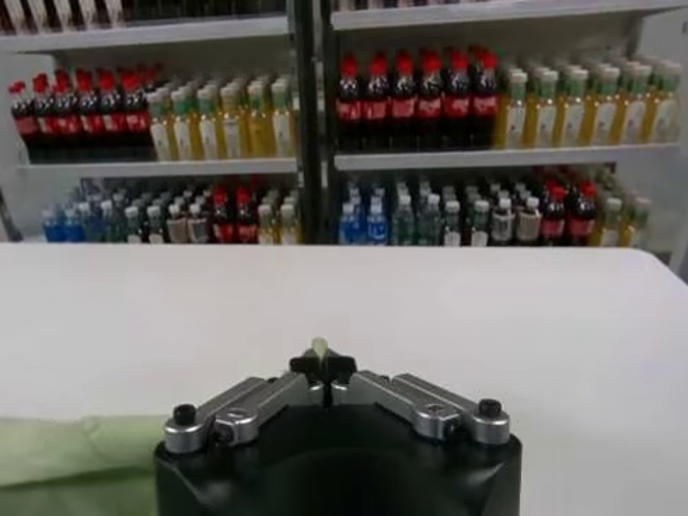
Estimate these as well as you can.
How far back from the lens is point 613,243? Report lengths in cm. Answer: 136.6 centimetres
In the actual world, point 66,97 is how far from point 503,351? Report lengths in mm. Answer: 1411 millimetres
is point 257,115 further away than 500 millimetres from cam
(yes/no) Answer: yes
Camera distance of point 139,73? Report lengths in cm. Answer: 132.5 centimetres
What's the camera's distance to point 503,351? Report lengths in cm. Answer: 44.1 centimetres
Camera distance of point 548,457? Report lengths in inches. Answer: 13.3 inches
